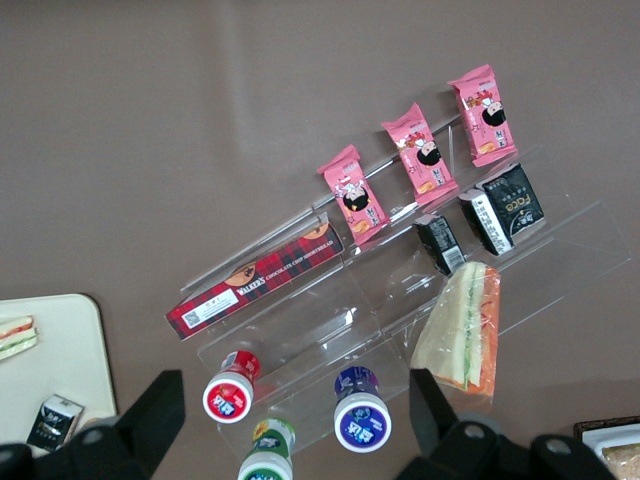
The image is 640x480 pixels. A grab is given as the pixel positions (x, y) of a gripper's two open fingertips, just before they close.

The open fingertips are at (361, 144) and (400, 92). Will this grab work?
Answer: No

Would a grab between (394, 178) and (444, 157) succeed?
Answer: Yes

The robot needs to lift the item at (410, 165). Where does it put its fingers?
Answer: [[388, 172], [444, 148]]

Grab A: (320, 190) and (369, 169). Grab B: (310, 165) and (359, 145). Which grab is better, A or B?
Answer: A

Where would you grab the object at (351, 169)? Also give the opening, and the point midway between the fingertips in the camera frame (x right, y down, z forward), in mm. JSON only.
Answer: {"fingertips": [[322, 194], [368, 165]], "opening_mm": 76, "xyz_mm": [29, -84, 533]}

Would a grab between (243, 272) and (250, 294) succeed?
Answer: No

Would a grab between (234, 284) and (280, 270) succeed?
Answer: No

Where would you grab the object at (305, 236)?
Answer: [[244, 256], [269, 298]]

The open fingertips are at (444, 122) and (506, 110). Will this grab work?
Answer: Yes

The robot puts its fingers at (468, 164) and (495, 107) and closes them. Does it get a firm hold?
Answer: No

